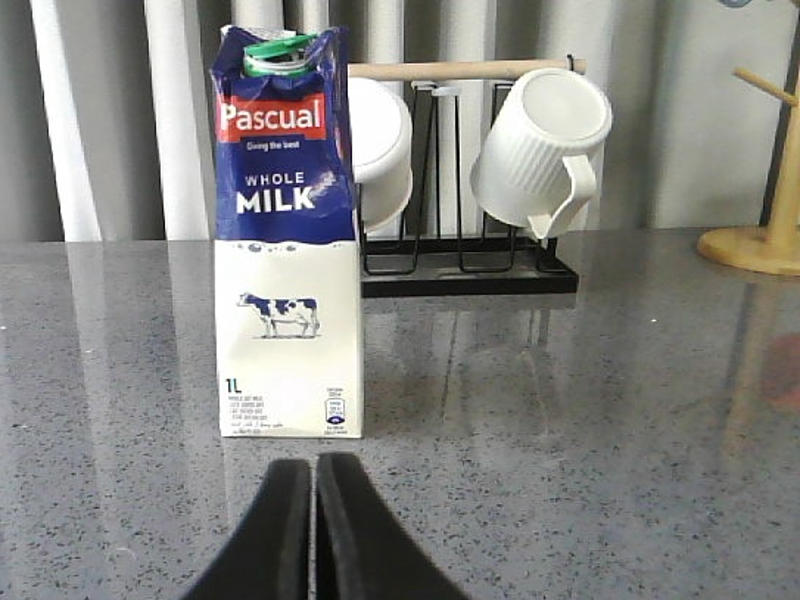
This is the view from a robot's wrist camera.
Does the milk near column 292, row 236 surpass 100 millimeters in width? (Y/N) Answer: N.
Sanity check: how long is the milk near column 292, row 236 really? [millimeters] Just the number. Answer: 182
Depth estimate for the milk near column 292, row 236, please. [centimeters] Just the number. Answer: 33.1
